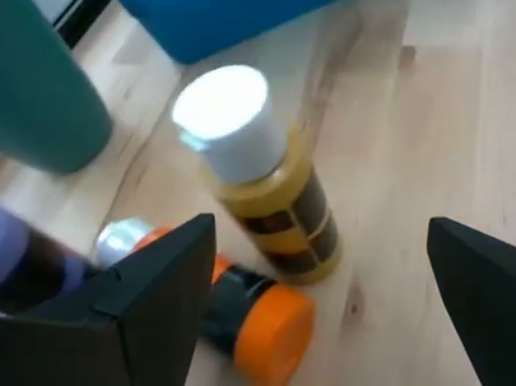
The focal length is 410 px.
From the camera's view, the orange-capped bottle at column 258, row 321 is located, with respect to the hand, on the left.
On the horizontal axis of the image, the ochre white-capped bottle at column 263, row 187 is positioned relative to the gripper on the left.
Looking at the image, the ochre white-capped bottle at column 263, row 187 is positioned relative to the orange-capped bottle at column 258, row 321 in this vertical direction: up.
